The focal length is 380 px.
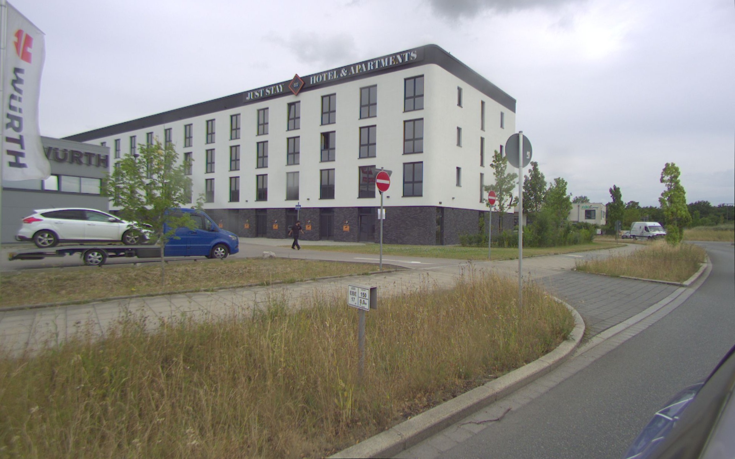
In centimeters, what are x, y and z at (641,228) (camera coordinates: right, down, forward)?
(3926, 43, 5347)

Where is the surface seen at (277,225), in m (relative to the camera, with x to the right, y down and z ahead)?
(-8.17, 0.07, 36.37)

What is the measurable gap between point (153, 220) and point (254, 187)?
89.6 feet

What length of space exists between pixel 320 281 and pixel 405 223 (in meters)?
20.8

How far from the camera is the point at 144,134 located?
4900 centimetres

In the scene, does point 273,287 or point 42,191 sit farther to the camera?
point 42,191

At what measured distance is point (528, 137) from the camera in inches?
266

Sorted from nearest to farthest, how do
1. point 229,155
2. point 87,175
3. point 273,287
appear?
1. point 273,287
2. point 87,175
3. point 229,155

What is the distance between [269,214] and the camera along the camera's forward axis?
1452 inches

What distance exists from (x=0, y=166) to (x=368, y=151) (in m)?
24.8

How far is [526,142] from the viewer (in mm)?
6718

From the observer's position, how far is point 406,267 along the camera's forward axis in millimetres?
11750

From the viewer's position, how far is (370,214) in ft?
102

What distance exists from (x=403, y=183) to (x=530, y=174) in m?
11.1

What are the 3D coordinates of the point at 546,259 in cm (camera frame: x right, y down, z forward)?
(757, 139, 1567)

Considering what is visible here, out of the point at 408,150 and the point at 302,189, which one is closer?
the point at 408,150

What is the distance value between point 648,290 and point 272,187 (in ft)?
106

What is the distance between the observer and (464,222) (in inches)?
1246

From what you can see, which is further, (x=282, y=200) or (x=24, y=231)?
(x=282, y=200)

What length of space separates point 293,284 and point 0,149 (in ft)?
23.6

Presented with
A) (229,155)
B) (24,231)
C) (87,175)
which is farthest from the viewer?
(229,155)

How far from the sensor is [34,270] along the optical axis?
41.9 ft

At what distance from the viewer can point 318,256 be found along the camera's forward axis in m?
17.7
